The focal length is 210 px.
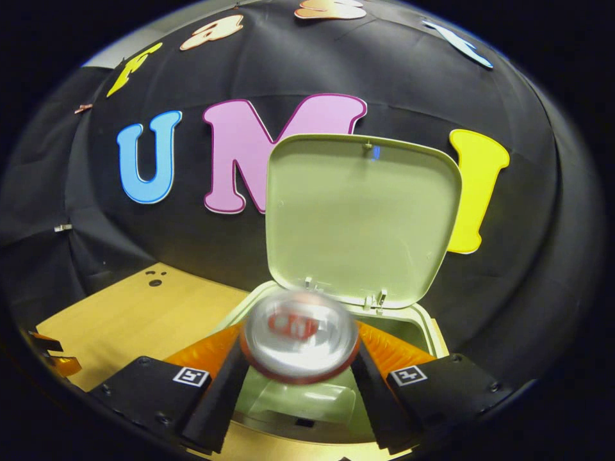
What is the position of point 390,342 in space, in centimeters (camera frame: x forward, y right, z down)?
(10.1, 5.2, 7.6)

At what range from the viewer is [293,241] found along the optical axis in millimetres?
213

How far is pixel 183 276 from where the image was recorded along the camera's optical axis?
697 millimetres

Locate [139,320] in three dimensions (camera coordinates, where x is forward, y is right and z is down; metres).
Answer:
(0.397, -0.499, 0.301)

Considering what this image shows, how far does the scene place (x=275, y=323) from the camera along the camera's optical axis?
0.336 feet

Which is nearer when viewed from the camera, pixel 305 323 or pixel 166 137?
pixel 305 323

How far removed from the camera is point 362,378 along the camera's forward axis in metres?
0.08

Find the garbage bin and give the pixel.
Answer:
(304, 400)

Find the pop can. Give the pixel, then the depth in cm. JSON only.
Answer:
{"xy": [301, 336], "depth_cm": 9.5}

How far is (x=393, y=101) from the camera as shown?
279mm

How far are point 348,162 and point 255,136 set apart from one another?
275mm

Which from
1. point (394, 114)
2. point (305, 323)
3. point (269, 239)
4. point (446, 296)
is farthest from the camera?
point (446, 296)

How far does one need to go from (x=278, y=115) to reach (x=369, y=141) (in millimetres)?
264

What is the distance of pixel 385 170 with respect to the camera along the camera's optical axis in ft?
0.55

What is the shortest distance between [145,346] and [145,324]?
0.323 feet

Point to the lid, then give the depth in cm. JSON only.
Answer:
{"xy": [362, 218], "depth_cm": 18.7}

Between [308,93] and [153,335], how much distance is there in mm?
745

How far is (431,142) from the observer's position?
0.29 metres

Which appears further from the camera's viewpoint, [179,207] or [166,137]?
[179,207]

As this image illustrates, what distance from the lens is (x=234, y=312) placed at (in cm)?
18.2
